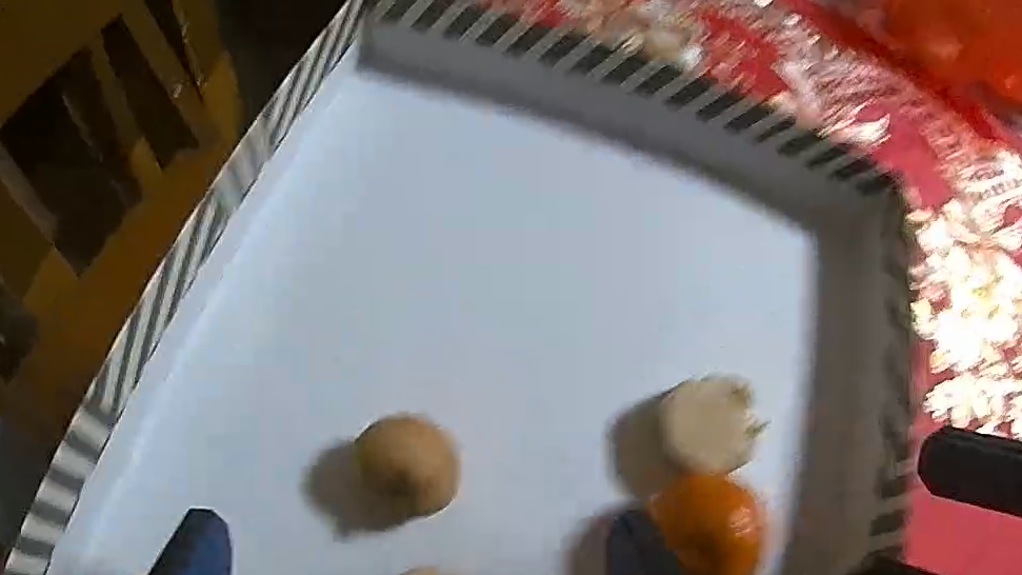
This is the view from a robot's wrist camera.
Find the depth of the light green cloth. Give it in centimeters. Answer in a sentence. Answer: I can't find the light green cloth in this picture.
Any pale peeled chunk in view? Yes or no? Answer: yes
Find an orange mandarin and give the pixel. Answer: x=707, y=528
